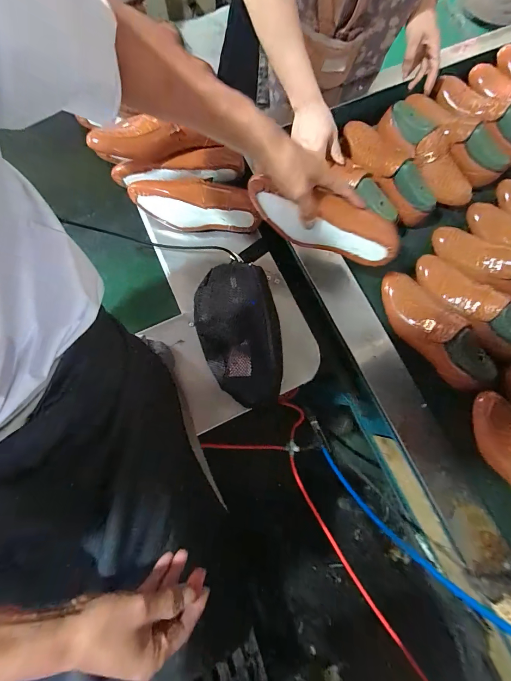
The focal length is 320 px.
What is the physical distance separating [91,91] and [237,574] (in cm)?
147.8

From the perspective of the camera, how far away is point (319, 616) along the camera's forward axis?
1175 millimetres

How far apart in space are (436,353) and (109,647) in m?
0.604

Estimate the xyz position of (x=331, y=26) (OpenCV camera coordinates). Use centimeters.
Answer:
(14.1, -58.9, 56.3)

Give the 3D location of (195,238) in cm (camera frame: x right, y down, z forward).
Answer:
(-12.8, -22.1, 66.7)

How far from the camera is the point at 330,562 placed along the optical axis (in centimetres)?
127.7

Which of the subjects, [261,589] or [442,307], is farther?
[261,589]

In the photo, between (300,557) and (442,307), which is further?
(300,557)

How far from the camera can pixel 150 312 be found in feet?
2.002

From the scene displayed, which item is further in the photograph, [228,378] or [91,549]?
[228,378]

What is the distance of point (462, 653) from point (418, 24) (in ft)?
4.737

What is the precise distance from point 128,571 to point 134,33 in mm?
614

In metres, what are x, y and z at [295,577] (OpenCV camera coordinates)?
(0.151, 0.887, 1.256)

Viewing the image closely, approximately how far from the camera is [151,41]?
0.313 meters

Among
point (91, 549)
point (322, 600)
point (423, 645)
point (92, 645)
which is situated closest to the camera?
point (92, 645)

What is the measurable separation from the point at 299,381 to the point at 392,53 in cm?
72.3

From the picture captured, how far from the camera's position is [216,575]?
1243mm

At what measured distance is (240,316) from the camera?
1.785 feet

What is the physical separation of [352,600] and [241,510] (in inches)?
20.33

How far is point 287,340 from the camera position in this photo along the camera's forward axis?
0.622 meters

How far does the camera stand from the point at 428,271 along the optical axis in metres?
0.665

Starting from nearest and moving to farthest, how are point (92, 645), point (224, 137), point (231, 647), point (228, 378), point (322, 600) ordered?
point (92, 645) < point (224, 137) < point (228, 378) < point (231, 647) < point (322, 600)

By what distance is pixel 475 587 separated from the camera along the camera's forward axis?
1.838 feet
